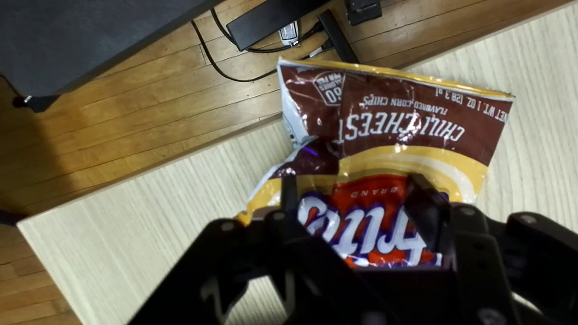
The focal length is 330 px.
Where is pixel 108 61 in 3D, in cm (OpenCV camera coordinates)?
(-9.3, -5.2, 16.9)

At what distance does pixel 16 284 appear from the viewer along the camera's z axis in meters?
1.172

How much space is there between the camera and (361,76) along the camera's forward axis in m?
0.156

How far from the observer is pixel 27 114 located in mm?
996

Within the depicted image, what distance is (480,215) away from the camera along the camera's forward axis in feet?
0.407

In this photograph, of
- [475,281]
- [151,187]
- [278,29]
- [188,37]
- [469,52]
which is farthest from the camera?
[188,37]

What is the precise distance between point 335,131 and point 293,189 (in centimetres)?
3.6

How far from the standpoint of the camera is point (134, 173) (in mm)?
220

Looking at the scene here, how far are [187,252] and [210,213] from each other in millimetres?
109

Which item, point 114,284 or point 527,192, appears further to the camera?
point 114,284

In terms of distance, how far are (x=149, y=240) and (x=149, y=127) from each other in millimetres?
822

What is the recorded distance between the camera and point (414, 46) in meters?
0.822

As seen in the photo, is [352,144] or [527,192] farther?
[527,192]

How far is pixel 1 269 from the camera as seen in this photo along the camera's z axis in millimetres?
1160

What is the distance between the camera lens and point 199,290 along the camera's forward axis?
0.088 meters

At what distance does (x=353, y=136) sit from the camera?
0.514 ft

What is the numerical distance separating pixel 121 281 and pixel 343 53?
693mm

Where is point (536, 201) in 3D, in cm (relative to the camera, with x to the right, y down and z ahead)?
(14.2, 2.2, 19.2)

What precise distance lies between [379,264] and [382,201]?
0.108 feet

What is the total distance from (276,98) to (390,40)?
1.067ft

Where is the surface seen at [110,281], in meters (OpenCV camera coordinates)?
(-0.127, 0.084, 0.233)

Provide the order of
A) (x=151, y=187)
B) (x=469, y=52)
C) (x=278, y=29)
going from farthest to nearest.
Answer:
(x=278, y=29) → (x=151, y=187) → (x=469, y=52)

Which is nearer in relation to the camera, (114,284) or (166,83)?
(114,284)
